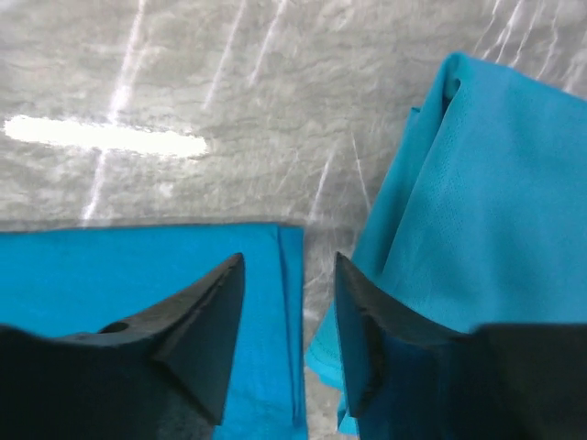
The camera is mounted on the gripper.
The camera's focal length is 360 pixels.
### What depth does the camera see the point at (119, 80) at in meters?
0.179 m

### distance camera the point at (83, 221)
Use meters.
0.194 m

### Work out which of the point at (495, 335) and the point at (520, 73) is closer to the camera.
the point at (495, 335)

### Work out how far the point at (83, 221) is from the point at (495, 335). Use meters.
0.211 m

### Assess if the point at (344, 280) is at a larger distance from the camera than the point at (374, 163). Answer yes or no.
no

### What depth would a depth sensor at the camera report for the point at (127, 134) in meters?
0.184 m

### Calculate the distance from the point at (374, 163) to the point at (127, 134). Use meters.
0.129 m

